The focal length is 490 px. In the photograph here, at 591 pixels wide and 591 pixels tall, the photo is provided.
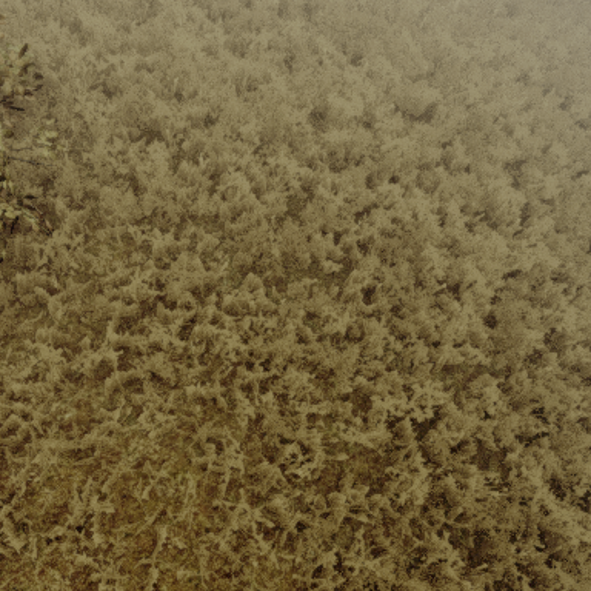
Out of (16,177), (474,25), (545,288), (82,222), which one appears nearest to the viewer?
(16,177)

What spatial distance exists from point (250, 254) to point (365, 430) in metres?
2.79

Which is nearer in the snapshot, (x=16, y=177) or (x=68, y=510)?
(x=68, y=510)

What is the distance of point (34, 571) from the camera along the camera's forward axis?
446cm

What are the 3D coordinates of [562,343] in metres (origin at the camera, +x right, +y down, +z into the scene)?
(4.37, 0.79, 7.97)

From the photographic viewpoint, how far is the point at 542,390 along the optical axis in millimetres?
6776

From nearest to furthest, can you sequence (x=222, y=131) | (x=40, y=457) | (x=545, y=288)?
(x=40, y=457) → (x=222, y=131) → (x=545, y=288)

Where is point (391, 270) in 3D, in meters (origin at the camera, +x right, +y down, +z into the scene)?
(1.42, -0.38, 7.20)

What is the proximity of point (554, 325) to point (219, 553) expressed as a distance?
613 cm

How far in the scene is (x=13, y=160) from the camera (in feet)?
20.6

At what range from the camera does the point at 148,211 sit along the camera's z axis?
21.4ft

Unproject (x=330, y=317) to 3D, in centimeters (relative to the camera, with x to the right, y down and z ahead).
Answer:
(50, 31, 698)

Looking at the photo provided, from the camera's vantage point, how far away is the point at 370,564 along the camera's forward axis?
5134 millimetres

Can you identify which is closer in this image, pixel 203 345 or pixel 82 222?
pixel 203 345

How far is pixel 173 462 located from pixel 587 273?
7293 mm

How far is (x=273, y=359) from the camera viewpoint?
6317mm

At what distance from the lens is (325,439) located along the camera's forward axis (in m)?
6.26

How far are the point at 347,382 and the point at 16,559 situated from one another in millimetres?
3931

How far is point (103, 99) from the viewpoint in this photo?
757 cm

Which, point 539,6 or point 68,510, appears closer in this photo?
point 68,510

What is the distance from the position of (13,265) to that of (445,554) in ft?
20.5

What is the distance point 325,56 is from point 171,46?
2975mm

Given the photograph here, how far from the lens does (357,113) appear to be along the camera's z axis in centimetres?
850
